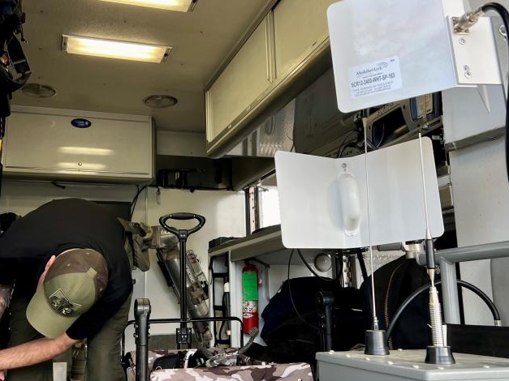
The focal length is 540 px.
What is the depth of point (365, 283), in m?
1.66
